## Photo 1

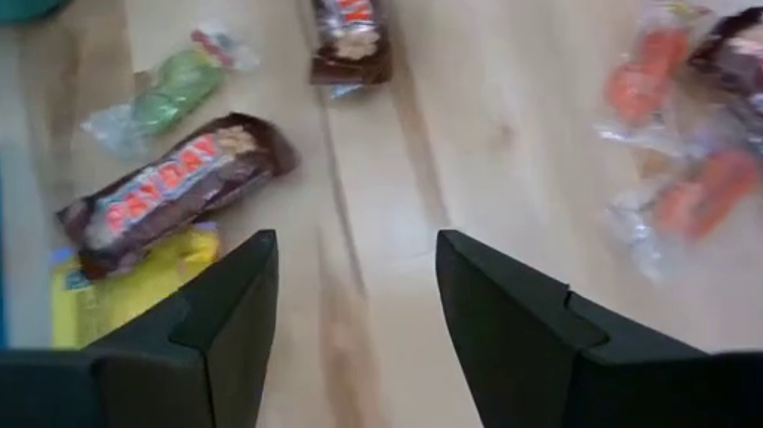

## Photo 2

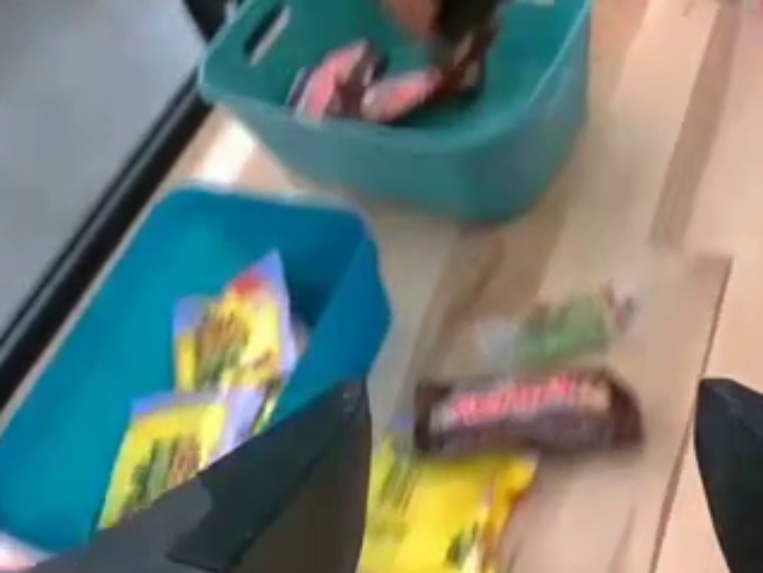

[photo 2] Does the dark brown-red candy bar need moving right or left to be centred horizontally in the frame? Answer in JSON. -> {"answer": "left"}
